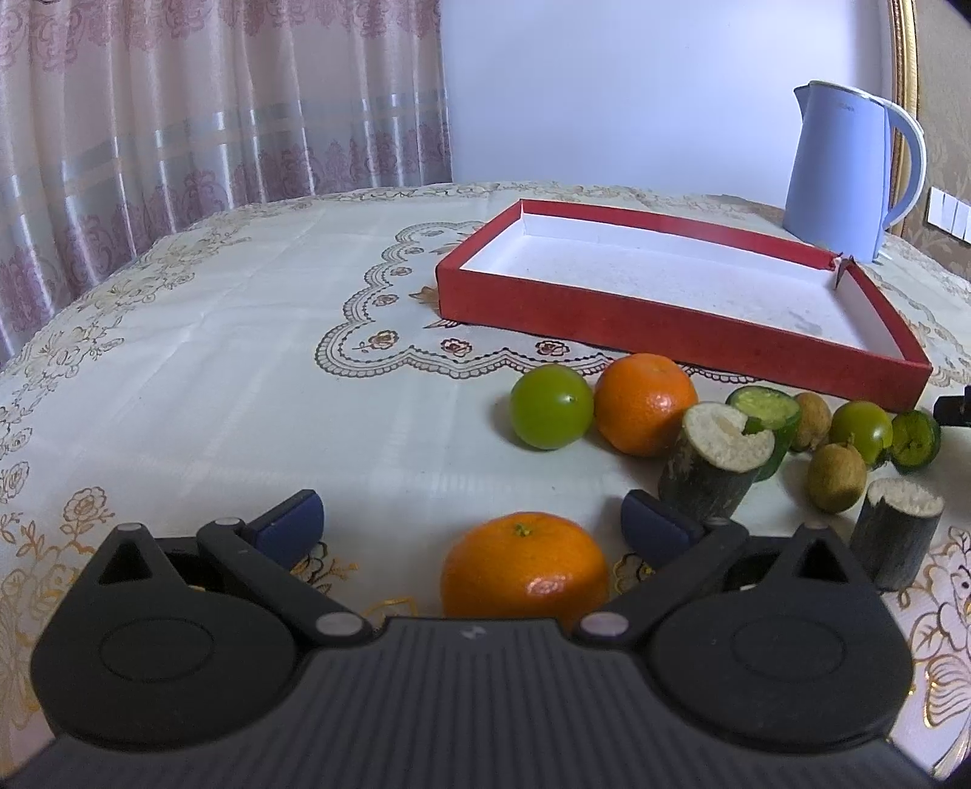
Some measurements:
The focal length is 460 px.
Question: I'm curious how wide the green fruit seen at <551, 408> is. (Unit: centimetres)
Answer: 3.3 cm

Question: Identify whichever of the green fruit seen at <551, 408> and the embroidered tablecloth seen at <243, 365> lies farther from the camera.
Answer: the embroidered tablecloth

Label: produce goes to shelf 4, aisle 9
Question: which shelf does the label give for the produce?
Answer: Shelf 4

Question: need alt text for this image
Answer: Robot gripper facing assorted fruit and cut vegetables on a cloth-covered table.

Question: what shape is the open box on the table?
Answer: Shallow rectangle

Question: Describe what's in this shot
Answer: A gripper is positioned over a mandarin on a patterned tablecloth, with more produce, a shallow open box and an electric kettle beyond it.

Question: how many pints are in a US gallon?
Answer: There are 8 US pints in a US gallon.

